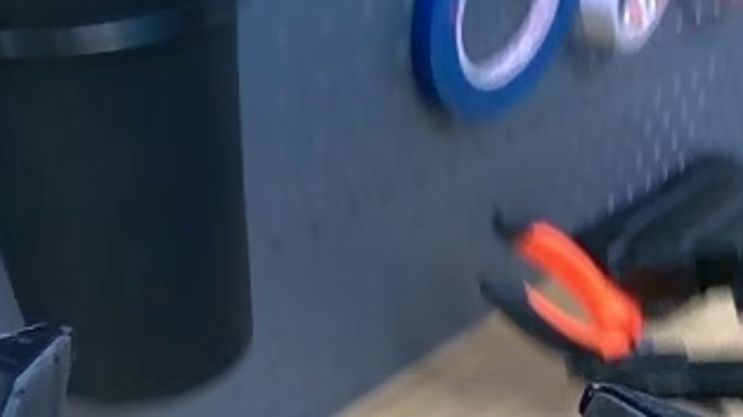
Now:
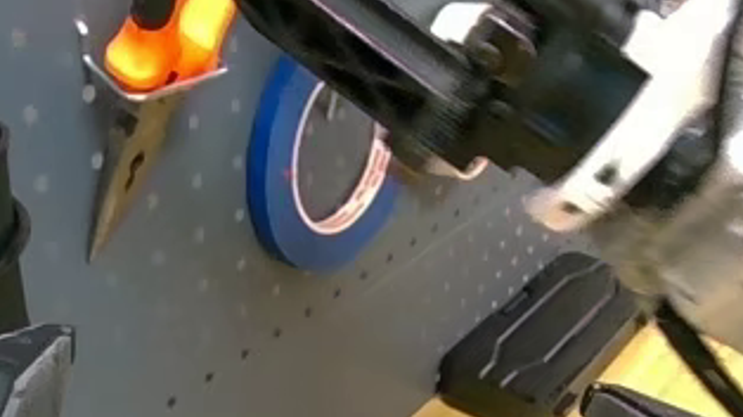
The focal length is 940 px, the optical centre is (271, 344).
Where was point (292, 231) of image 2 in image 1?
[449, 78]
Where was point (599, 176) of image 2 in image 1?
moved
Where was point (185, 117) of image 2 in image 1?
out of view
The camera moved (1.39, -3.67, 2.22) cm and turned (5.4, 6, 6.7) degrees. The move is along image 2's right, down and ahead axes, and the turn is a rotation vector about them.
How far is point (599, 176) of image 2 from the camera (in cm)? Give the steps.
In image 1: it moved, so can't triangulate
Estimated depth ≈ 26.0 cm
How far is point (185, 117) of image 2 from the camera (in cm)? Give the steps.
In image 1: out of view, so can't triangulate
Estimated depth ≈ 36.0 cm
